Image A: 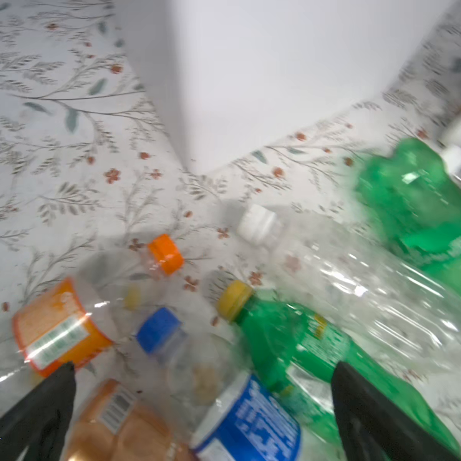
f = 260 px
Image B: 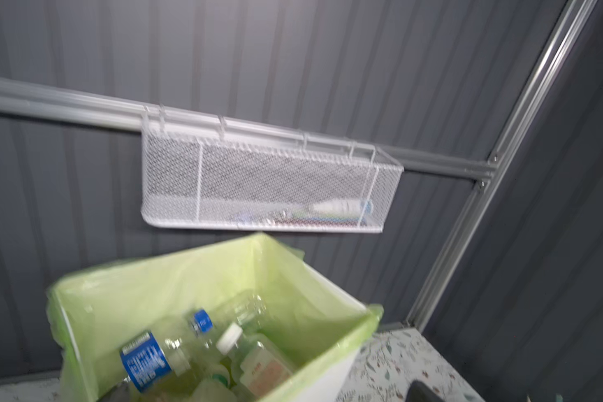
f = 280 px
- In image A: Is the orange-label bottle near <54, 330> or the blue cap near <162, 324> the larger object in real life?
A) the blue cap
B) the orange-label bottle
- B
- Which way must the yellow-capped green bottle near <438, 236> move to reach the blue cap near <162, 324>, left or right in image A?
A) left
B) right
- A
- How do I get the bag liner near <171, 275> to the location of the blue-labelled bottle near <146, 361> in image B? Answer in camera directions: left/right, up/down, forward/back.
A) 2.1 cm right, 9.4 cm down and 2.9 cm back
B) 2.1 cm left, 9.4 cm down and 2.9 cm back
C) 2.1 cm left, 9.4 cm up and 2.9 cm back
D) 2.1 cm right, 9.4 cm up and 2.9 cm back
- B
